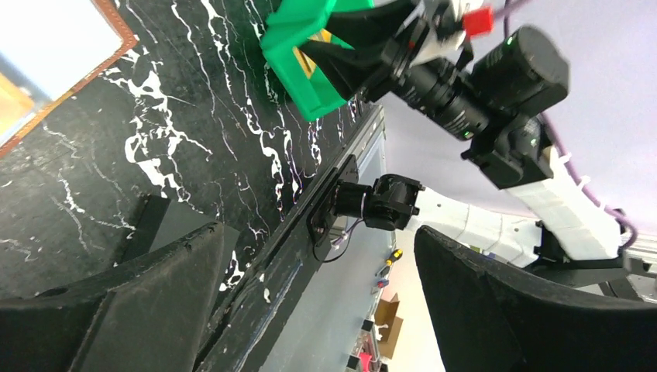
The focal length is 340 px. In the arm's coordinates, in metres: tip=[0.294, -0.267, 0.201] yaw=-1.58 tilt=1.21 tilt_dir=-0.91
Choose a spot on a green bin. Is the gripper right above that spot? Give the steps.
Green bin: at (300, 18)
Spot straight below the gripper: (75, 184)
Offset right in the image ≈ 0.220 m
Offset up in the image ≈ 0.141 m
Image right, in the arm's axes = (cos(yaw), sin(yaw)) = (cos(-1.58), sin(-1.58)) = (-0.009, -1.000)
Image up, in the arm's axes = (-sin(yaw), cos(yaw)) = (1.000, -0.009)
Move = offset right · image right + offset up · image up = 0.220 · (-0.009, -1.000) + 0.141 · (1.000, -0.009) = (0.139, -0.221) m
Goal = tip + move = (0.294, -0.267) + (0.139, -0.221) = (0.433, -0.488) m
Distance to move = √(0.139² + (-0.221)²) = 0.261 m
Lined up (within 0.02 m)? 0.261 ≥ 0.02, so no
